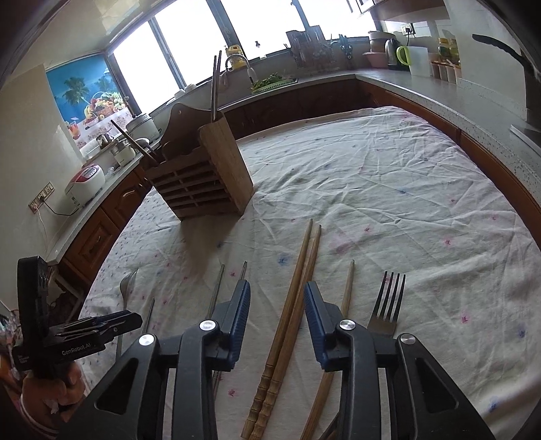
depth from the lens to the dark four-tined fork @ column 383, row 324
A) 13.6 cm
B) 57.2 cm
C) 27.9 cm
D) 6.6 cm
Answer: A) 13.6 cm
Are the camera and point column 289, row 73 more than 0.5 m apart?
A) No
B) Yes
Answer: B) Yes
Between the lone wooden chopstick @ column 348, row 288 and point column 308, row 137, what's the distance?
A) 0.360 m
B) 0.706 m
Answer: A) 0.360 m
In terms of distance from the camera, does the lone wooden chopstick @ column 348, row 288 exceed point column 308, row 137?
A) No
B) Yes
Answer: A) No
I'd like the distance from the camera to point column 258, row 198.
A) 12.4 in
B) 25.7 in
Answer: A) 12.4 in
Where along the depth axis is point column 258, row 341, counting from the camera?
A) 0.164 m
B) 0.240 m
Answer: A) 0.164 m
